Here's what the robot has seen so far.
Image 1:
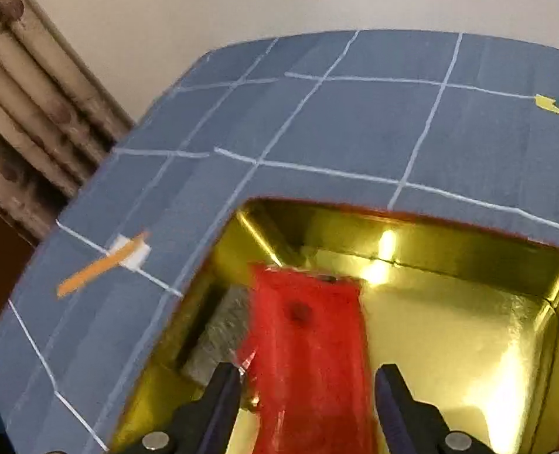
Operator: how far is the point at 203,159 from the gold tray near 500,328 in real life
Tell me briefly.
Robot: Roughly 0.288 meters.
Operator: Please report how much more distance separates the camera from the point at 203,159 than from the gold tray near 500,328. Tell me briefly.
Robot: 0.195 meters.
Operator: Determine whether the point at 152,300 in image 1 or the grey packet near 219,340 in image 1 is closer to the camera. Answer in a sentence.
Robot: It's the grey packet near 219,340 in image 1.
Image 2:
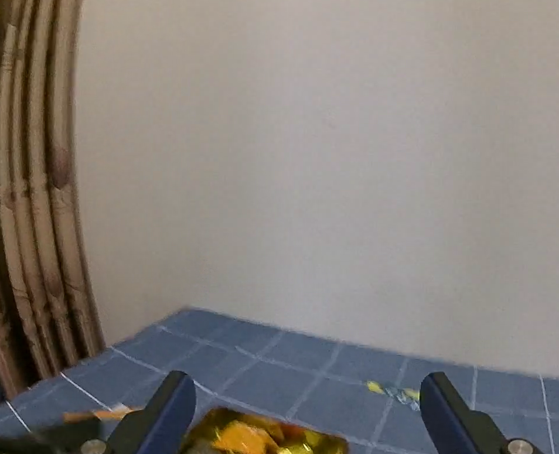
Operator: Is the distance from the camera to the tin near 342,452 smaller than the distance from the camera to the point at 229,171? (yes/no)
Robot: yes
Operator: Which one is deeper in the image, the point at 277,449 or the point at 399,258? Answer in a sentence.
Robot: The more distant is the point at 399,258.
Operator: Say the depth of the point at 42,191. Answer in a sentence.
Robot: I'd estimate 0.955 meters.
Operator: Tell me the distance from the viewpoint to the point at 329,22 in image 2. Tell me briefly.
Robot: 0.566 meters, roughly.
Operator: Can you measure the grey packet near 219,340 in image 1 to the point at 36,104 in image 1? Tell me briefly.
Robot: Just about 0.929 meters.
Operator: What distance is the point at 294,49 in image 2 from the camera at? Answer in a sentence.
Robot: The depth is 0.610 meters.
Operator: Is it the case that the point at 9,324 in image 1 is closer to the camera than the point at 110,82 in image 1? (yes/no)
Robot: yes
